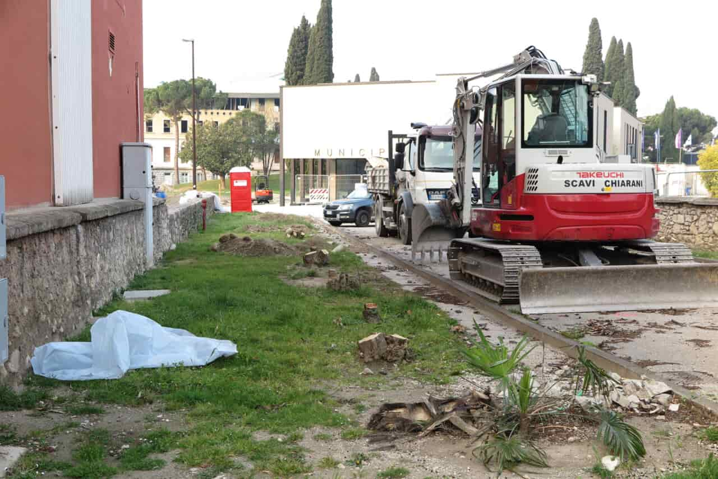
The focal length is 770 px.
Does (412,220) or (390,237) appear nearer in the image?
(412,220)

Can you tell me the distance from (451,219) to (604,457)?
388 inches

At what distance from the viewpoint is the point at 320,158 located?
56812 mm

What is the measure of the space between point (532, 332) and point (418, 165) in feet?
36.1

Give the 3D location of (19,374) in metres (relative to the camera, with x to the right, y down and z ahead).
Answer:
(-2.82, 1.13, 6.42)

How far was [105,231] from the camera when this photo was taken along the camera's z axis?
35.4 ft

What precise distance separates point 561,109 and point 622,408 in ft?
20.4

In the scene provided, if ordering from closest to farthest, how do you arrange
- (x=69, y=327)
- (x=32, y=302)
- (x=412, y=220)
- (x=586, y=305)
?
(x=32, y=302) < (x=69, y=327) < (x=586, y=305) < (x=412, y=220)

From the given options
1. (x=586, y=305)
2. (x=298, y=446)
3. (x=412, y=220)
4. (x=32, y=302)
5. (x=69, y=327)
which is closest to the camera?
(x=298, y=446)

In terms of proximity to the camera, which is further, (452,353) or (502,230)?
(502,230)

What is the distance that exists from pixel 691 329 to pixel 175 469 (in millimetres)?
6676

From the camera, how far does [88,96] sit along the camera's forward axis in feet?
36.7

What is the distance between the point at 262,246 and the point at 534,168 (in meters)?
8.95

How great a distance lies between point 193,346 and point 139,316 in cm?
59

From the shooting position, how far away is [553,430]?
5352 mm

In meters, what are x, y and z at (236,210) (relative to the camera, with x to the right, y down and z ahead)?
(-6.44, -1.50, 40.53)

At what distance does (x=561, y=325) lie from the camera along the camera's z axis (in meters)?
9.41

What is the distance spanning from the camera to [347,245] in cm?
2189

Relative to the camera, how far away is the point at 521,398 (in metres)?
5.20

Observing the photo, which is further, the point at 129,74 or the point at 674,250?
the point at 129,74

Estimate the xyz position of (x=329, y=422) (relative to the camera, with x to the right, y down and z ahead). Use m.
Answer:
(-0.22, 1.34, 5.66)

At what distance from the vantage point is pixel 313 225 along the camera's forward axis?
2897 centimetres

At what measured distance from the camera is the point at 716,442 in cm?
507
